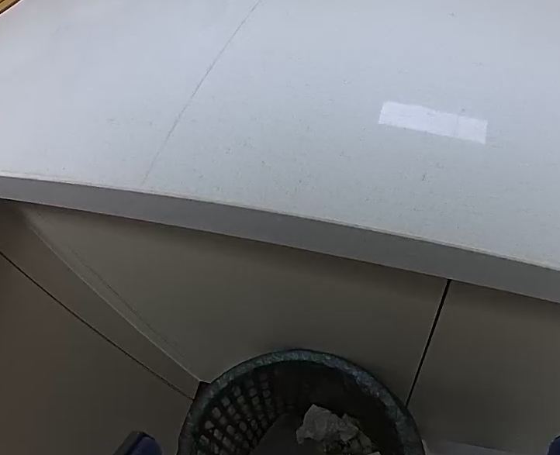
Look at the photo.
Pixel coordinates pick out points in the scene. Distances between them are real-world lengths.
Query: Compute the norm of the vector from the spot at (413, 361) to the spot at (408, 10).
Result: 35.2 centimeters
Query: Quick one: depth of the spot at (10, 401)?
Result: 46.8 centimeters
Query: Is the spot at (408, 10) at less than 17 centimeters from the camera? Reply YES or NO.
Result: NO
